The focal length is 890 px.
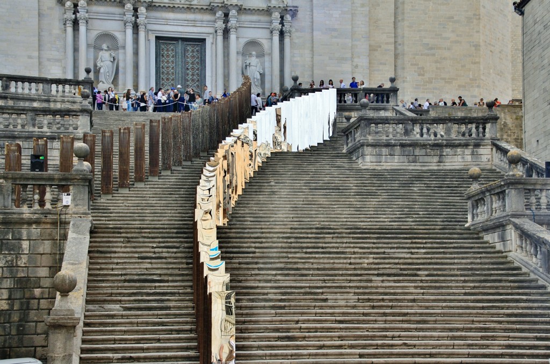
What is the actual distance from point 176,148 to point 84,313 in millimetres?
8756

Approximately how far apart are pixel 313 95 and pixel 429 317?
14.5 metres

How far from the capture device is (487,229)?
18.7m

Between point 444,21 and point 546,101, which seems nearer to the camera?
point 546,101

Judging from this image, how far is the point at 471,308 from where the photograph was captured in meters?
15.9

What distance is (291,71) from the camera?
3812 cm

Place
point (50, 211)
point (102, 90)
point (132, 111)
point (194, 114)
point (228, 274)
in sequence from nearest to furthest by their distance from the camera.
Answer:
point (228, 274) < point (50, 211) < point (194, 114) < point (132, 111) < point (102, 90)

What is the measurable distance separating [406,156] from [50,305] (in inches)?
491

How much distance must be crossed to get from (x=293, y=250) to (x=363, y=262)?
1.41 metres

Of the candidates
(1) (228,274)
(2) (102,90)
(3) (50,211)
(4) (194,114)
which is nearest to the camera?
(1) (228,274)

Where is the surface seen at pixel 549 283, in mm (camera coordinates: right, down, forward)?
(5036, 1856, 16328)

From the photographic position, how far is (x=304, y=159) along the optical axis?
2480 cm

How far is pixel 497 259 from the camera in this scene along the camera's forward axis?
1770 cm

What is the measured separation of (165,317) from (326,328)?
2.75 m

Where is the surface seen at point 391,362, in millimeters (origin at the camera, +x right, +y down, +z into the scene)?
(1872, 2888, 14273)

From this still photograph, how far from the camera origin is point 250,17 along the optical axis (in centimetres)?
3784

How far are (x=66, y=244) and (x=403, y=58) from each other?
26.8 meters

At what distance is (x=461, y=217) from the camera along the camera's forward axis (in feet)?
66.2

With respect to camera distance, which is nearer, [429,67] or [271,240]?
[271,240]

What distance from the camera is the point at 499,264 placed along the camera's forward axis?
17.6m

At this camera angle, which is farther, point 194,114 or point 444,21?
point 444,21

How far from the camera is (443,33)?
40.9 m

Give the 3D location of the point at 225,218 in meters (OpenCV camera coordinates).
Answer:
(-1.06, 0.78, 19.00)
